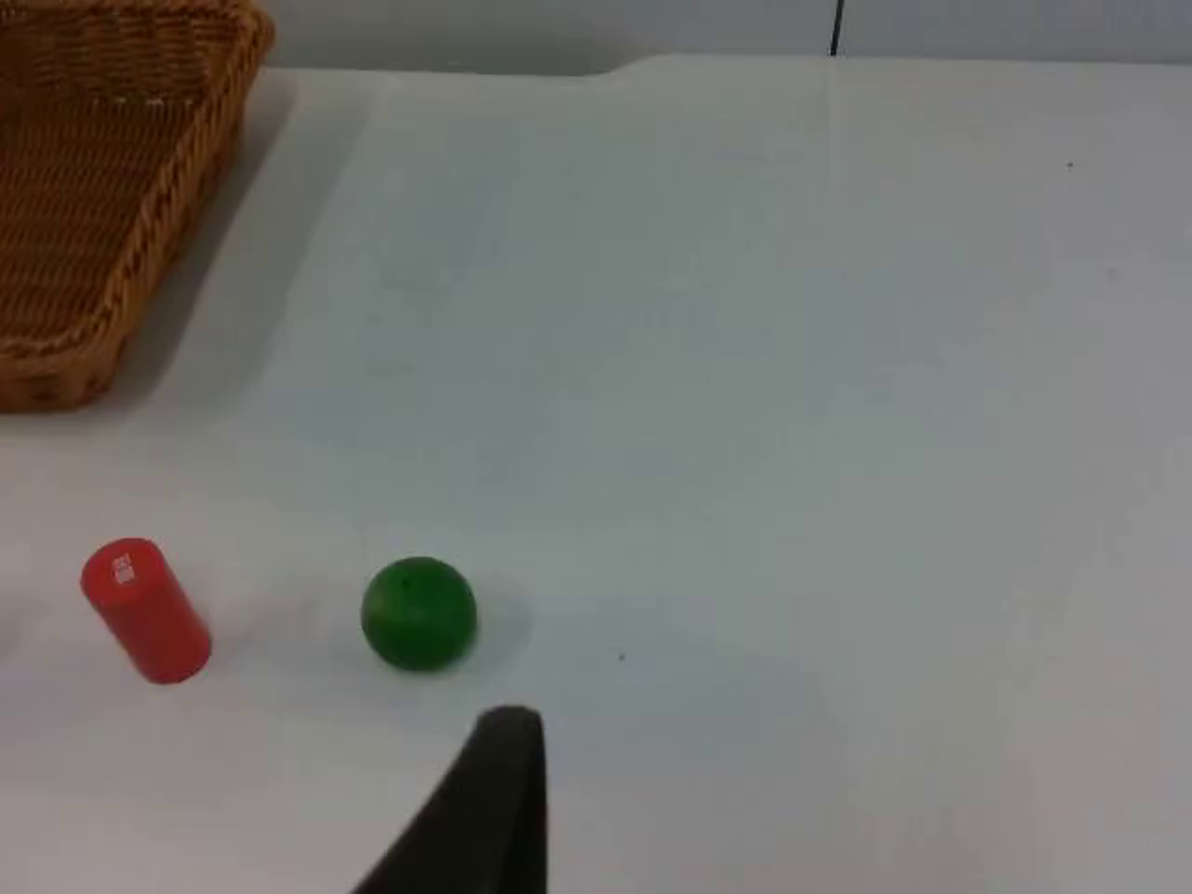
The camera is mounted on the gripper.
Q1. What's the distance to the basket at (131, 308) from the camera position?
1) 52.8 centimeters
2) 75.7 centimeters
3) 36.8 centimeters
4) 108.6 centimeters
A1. 1

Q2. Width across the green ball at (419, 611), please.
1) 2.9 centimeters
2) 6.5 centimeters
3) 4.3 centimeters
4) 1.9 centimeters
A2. 3

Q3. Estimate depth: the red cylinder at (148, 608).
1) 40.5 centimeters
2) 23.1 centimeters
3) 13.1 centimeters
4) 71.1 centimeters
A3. 1

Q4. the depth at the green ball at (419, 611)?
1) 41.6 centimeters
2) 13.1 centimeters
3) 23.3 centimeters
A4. 1

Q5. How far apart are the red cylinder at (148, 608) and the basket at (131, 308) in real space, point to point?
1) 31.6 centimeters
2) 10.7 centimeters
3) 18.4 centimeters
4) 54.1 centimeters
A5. 3

